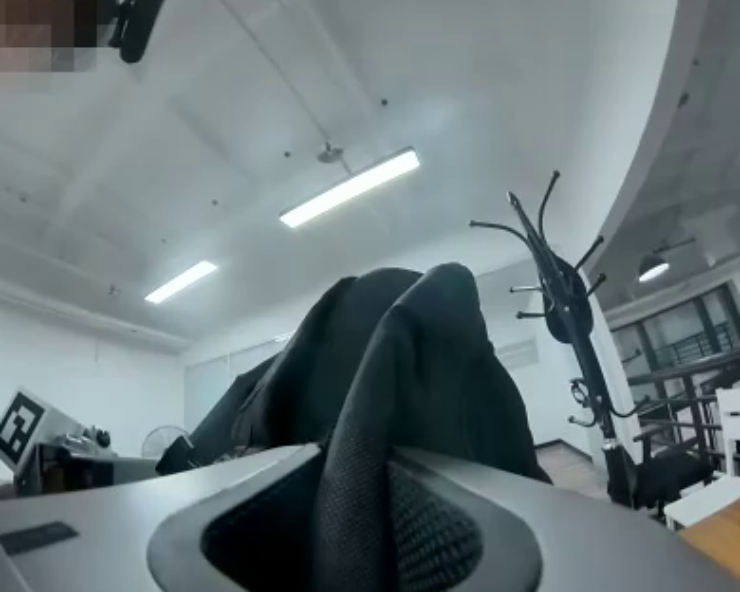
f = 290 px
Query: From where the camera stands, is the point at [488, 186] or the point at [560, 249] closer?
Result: point at [560, 249]
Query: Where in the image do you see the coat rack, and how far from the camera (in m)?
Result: [566, 279], 0.7 m
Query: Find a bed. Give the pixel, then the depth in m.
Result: no bed in this image
